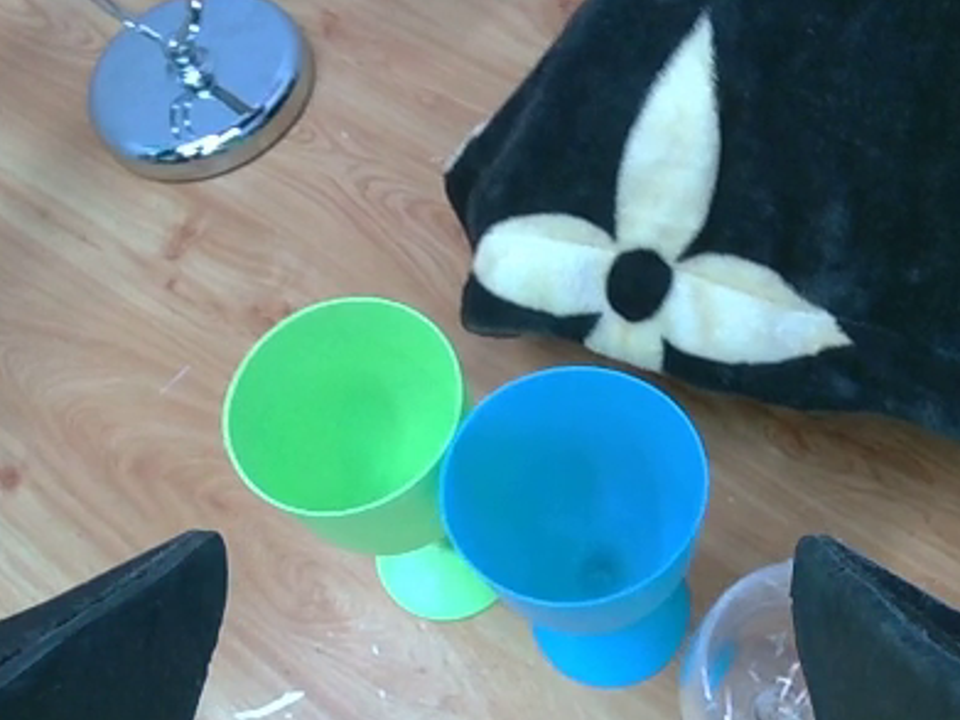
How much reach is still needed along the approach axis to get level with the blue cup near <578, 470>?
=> roughly 13.6 cm
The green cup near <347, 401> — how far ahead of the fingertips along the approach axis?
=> roughly 17.2 cm
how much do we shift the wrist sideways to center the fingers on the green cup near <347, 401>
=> 7.2 cm left
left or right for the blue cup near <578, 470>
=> right
